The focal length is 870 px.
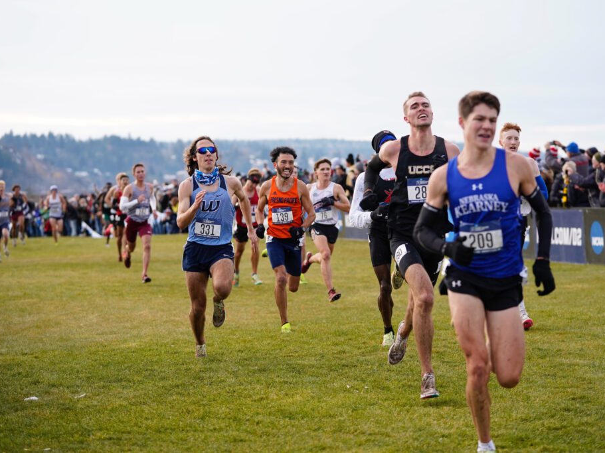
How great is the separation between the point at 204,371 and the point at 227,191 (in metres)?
2.02

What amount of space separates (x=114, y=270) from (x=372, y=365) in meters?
14.2

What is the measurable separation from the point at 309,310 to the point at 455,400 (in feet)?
21.0

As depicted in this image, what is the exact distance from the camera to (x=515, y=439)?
6.20 metres

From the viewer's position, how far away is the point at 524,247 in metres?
21.6

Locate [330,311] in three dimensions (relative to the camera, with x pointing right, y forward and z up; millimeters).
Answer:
(434, 13538, -1322)

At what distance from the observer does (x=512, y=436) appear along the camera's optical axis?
6271mm

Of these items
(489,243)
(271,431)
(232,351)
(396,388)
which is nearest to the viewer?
(489,243)

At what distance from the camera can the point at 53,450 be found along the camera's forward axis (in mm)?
6300

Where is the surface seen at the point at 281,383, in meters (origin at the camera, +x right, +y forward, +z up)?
(-0.20, 8.31, -1.50)

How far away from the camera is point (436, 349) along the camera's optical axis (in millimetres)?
9708

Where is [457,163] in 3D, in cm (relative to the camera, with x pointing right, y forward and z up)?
(102, 574, 42)

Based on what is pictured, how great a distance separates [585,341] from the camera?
10.0 meters

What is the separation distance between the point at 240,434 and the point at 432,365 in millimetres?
2915

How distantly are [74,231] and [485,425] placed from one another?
42.8 m

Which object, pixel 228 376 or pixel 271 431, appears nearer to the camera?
pixel 271 431

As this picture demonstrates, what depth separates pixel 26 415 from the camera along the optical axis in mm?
7360

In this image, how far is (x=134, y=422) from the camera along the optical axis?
7.01 m

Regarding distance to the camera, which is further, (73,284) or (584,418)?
(73,284)

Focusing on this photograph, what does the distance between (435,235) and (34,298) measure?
12.3m

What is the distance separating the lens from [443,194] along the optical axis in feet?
18.8

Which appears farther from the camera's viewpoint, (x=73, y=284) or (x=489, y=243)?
(x=73, y=284)

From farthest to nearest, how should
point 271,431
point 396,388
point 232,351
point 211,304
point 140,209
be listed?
point 140,209
point 211,304
point 232,351
point 396,388
point 271,431
